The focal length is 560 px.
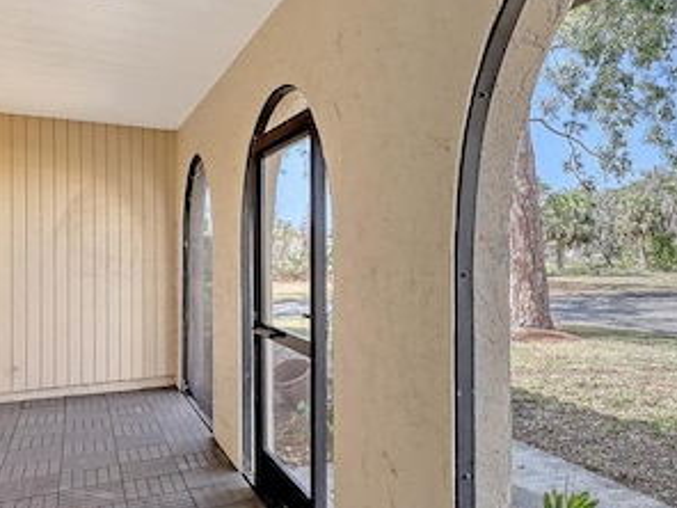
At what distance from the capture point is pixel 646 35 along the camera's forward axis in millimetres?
3932

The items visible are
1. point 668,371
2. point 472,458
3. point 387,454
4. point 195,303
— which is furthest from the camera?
point 195,303

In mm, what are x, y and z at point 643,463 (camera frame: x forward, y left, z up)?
(3349, -1965, -1341)

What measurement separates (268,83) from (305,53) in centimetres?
56

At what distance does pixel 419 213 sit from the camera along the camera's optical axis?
1560 millimetres

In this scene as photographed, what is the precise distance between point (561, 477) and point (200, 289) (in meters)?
3.49

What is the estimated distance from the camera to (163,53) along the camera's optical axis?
3.69 meters

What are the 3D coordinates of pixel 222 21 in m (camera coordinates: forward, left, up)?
(3.08, 0.57, 1.23)

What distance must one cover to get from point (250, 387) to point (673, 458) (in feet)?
8.85

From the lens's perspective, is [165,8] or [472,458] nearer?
[472,458]

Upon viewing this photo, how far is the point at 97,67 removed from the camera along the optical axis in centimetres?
408

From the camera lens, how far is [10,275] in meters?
5.70

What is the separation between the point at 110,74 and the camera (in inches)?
166

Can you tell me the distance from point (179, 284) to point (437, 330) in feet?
15.9

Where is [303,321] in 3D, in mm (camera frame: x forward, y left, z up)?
(2819, 143, -324)

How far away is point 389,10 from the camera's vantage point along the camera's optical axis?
172 cm

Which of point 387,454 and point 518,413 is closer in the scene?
point 387,454

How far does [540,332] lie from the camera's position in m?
6.35

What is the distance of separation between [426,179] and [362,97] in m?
0.52

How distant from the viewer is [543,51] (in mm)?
1228

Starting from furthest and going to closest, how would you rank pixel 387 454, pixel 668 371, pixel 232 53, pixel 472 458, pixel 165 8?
pixel 668 371, pixel 232 53, pixel 165 8, pixel 387 454, pixel 472 458

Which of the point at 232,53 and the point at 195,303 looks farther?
the point at 195,303

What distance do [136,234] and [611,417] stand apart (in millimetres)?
4743
